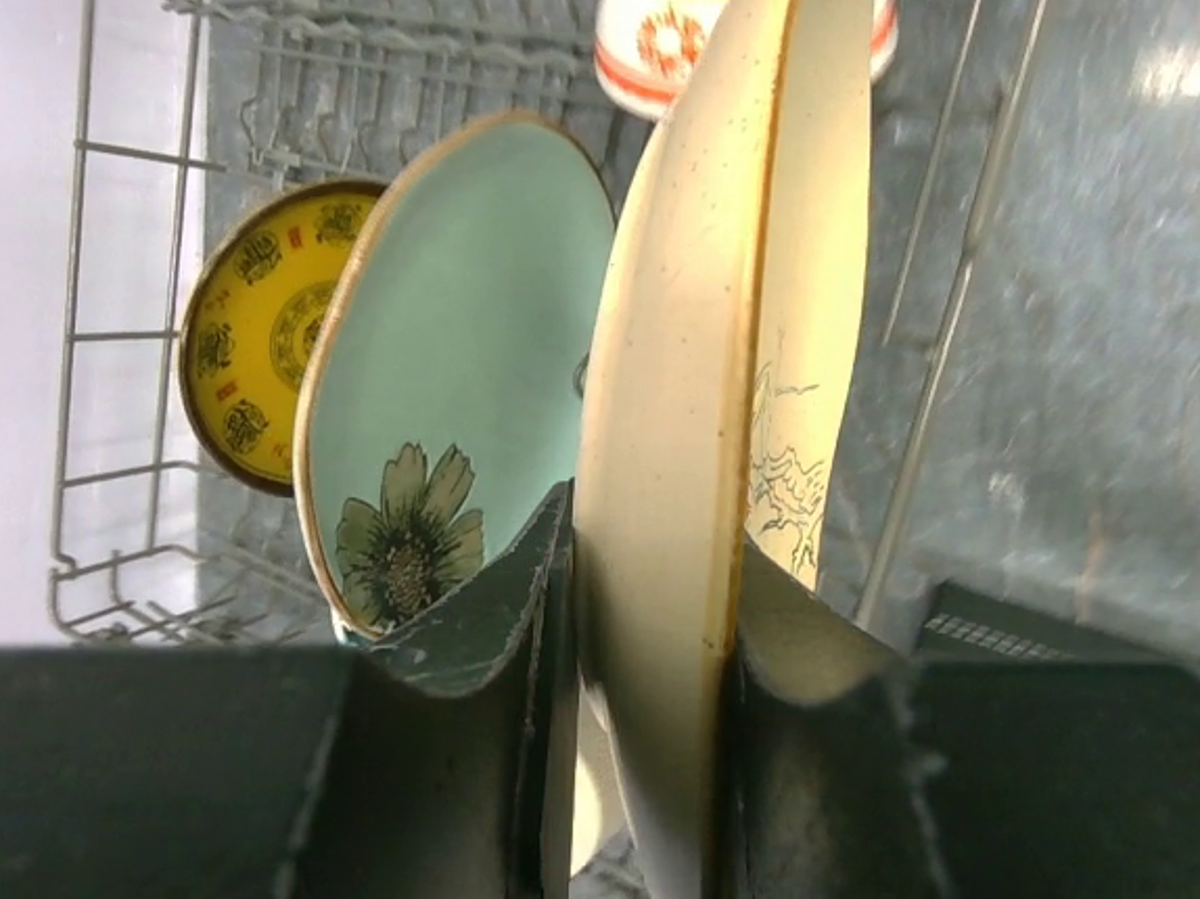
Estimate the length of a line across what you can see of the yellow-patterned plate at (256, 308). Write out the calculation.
Actual size ≈ 12.3 cm
Opposite edges: (219, 464), (303, 188)
Size in pixels = √((303 − 219)² + (464 − 188)²) = 288 px
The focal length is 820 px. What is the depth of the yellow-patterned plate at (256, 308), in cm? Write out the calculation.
Depth = focal length × actual size / size in pixels = 820 × 12.3 / 288 = 35.0 cm
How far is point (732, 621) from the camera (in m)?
0.089
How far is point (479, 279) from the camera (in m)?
0.302
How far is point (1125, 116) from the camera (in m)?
0.302
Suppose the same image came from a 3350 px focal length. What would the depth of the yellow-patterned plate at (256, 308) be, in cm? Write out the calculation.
Depth = focal length × actual size / size in pixels = 3350 × 12.3 / 288 = 143.1 cm
